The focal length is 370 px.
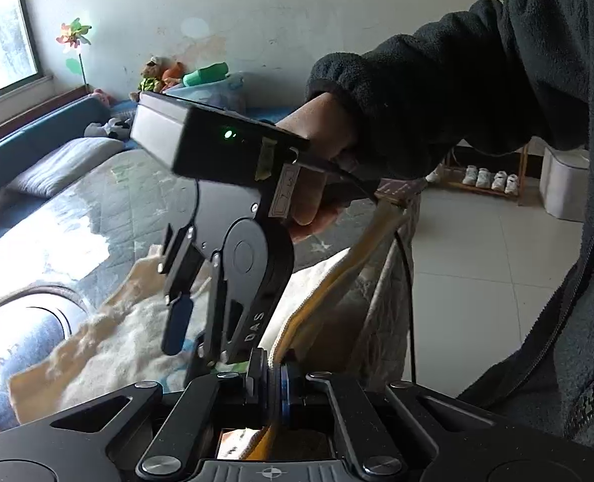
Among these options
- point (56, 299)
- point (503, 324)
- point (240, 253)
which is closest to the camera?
point (240, 253)

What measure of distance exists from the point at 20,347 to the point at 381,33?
1.949 meters

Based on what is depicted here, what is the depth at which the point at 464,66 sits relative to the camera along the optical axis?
0.816 feet

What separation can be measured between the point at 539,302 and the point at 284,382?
52.95 inches

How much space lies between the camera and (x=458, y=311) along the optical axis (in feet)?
3.806

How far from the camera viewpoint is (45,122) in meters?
1.934

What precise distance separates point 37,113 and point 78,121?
0.353 meters

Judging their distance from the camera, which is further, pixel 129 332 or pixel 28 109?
pixel 28 109

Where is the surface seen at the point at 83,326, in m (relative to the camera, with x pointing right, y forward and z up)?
(-0.200, 0.307, -0.078)

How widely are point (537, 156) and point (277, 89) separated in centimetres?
148.4

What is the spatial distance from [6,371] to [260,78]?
206.6 centimetres

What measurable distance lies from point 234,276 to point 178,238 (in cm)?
7.4

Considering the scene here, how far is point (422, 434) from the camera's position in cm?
6.9

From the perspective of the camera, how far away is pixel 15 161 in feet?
5.682

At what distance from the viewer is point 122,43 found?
2.118 metres

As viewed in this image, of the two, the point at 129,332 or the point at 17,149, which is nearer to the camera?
the point at 129,332

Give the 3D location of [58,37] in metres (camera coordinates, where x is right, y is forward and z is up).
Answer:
(-1.701, 2.047, 1.537)

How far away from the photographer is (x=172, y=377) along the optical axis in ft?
0.853

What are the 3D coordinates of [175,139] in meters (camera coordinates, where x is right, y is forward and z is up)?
(-0.048, 0.141, 0.041)

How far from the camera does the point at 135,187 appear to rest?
0.631 meters

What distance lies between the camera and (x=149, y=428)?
2.91 inches

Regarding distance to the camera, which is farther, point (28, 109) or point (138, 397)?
point (28, 109)

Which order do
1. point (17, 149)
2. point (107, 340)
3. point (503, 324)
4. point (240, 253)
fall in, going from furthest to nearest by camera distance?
point (17, 149) → point (503, 324) → point (107, 340) → point (240, 253)
